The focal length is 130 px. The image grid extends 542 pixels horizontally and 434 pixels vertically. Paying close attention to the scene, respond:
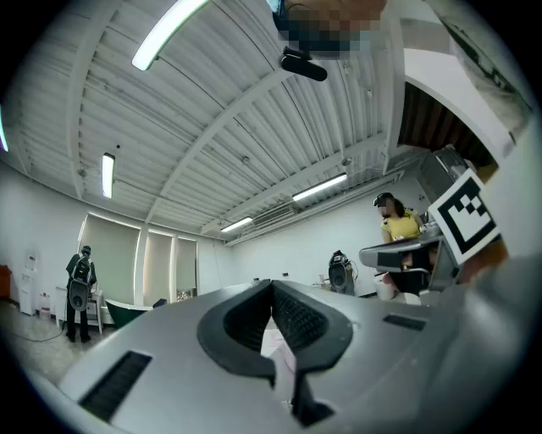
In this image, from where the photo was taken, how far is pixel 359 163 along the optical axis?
242.2cm

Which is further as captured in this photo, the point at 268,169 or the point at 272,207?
the point at 272,207

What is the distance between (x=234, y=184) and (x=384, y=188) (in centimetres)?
386.1

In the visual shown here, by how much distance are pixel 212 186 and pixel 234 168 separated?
26.58 inches

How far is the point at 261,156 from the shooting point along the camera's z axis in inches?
80.63

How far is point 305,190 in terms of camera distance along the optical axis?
8.404ft

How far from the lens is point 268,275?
4079 millimetres

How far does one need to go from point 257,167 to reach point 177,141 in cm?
137.3

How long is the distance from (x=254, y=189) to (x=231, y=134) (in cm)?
133.3

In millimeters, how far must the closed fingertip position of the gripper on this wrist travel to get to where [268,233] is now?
4475

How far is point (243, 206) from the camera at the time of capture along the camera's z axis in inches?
123.61

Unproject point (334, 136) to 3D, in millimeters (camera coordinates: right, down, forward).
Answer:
(1110, -1368, 1845)

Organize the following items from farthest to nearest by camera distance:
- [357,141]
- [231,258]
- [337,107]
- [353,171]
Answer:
1. [231,258]
2. [353,171]
3. [357,141]
4. [337,107]

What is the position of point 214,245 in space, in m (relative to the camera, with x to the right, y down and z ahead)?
(-2.141, 1.129, 4.743)

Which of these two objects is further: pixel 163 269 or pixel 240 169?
pixel 163 269

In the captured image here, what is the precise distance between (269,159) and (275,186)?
697mm

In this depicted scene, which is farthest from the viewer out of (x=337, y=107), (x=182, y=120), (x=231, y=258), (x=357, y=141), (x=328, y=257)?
(x=231, y=258)

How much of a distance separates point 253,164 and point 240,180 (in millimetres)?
498

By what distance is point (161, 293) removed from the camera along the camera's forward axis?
2.627m

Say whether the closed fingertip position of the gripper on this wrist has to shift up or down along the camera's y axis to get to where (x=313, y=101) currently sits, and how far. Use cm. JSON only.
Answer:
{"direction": "up", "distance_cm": 157.2}

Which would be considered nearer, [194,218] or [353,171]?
[353,171]

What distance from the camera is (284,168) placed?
2.393 meters

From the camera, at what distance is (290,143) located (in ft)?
6.225

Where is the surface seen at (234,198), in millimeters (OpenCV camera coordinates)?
(-846, -434, 3012)

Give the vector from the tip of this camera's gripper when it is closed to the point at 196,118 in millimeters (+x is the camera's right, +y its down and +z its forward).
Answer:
(-926, -1307, 1149)

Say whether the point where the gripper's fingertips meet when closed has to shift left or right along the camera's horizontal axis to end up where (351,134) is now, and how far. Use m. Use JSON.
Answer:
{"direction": "right", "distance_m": 1.428}

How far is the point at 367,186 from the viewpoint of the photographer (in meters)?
2.698
